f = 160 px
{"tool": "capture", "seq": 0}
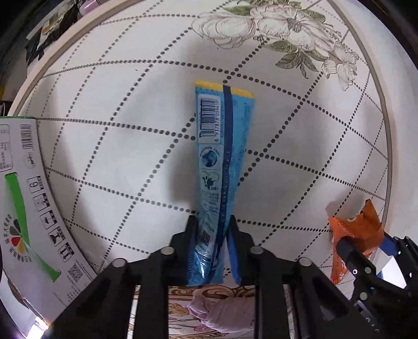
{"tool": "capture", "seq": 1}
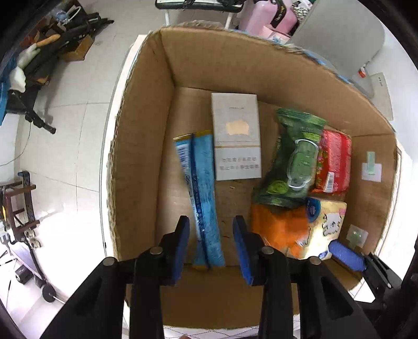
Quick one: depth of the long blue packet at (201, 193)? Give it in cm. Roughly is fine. 18 cm
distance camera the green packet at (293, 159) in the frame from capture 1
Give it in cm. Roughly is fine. 16 cm
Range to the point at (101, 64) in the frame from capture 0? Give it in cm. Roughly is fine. 9 cm
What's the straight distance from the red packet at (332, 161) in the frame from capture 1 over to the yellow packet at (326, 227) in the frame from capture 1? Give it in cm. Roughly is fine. 9 cm
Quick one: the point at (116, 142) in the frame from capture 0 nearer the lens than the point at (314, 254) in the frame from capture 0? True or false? true
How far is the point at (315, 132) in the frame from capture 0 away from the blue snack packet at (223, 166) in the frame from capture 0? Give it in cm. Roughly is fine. 8 cm
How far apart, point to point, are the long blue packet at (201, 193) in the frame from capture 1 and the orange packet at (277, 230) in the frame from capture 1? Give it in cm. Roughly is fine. 10 cm
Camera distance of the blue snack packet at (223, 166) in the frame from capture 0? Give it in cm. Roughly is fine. 9 cm
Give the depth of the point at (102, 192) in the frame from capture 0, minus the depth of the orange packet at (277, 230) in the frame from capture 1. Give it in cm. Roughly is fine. -5 cm
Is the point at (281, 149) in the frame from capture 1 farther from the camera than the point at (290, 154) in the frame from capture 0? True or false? true
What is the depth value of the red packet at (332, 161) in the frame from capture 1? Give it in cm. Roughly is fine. 18 cm
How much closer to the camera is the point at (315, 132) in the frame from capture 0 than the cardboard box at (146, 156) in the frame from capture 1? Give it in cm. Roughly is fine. 3 cm
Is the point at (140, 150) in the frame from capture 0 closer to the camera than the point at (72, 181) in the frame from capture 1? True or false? true
